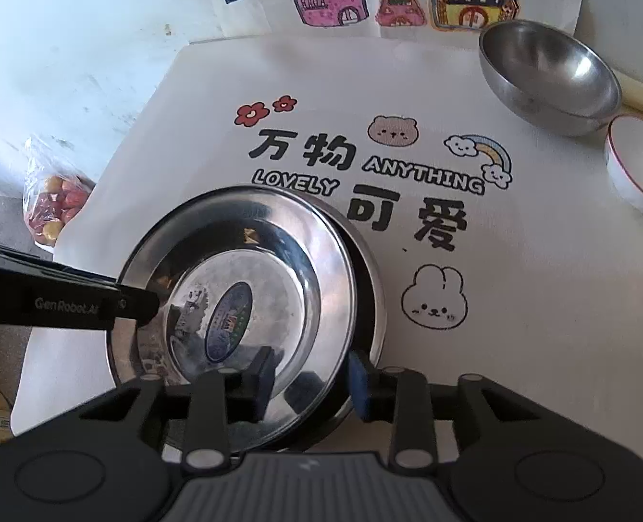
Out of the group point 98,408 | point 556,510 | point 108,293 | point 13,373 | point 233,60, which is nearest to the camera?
point 556,510

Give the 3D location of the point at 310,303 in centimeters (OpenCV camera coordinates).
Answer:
(-0.5, 2.0, 17.2)

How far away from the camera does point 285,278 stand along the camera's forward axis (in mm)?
183

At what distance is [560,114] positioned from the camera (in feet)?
0.622

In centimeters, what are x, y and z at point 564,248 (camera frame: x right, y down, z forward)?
(16.4, -0.9, 20.1)

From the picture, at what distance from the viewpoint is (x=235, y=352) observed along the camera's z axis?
0.175 m

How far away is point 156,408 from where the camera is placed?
0.238 ft

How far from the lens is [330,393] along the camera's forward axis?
0.457 feet

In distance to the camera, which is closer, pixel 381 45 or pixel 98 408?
pixel 98 408

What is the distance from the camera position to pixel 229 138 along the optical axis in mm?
290

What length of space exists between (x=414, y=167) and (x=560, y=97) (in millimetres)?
144

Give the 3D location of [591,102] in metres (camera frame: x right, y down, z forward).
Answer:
(0.214, -0.126, 0.200)

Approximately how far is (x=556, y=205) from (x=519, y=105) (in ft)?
0.252

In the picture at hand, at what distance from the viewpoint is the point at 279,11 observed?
1.026 feet

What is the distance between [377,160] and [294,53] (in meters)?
0.171

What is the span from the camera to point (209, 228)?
19.5 cm

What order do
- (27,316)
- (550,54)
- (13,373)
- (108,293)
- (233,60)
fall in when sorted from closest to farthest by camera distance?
(27,316)
(108,293)
(550,54)
(233,60)
(13,373)

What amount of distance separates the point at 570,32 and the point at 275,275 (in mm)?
342

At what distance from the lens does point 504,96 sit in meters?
0.219

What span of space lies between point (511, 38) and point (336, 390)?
0.986 ft

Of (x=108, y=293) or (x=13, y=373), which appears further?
(x=13, y=373)

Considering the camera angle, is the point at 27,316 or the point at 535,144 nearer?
the point at 27,316

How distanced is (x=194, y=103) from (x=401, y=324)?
0.289 meters
